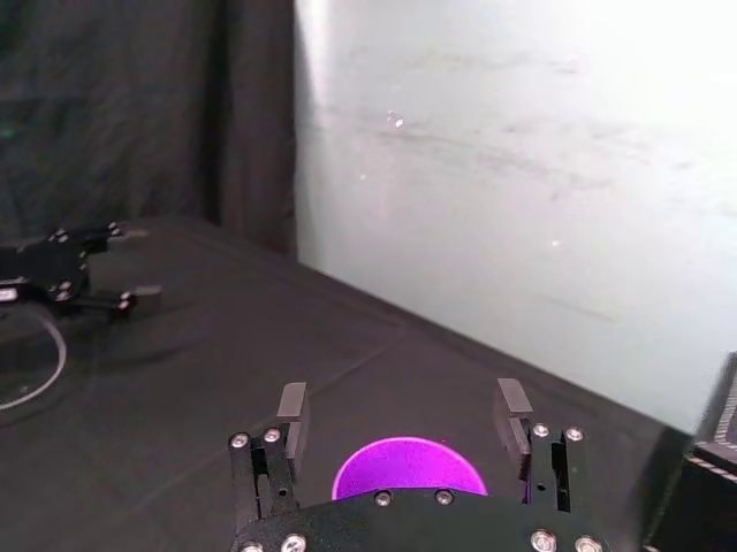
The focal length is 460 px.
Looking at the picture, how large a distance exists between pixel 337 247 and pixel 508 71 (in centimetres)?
51.2

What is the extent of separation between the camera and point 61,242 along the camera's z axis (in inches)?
14.86

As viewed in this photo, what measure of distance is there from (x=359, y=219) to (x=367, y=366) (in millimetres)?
542

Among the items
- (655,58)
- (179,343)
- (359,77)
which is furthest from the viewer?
(359,77)

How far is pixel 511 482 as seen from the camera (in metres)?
0.32

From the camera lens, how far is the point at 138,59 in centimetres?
72.6

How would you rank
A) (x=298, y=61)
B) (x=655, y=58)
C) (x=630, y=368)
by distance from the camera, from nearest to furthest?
(x=655, y=58) → (x=630, y=368) → (x=298, y=61)

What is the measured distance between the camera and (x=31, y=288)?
1.126 feet

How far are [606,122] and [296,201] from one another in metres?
0.69

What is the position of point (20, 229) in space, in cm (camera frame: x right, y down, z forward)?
(-54.6, -8.3, 69.5)

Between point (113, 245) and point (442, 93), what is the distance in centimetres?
54.6

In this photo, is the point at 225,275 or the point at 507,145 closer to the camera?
the point at 225,275

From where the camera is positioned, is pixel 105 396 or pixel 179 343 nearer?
pixel 105 396

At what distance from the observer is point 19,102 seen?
64.5cm

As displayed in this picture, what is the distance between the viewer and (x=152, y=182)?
0.81 meters

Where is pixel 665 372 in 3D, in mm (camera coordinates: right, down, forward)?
(398, 121, 613)

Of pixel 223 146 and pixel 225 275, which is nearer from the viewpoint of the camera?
pixel 225 275

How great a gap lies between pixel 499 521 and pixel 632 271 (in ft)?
1.94

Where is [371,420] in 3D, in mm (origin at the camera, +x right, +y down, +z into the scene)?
(-1, 114, 376)

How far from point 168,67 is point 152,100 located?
6.2 cm

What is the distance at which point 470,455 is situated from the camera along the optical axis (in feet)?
1.13

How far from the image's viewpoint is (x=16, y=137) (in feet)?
2.15

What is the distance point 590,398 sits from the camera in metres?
0.41
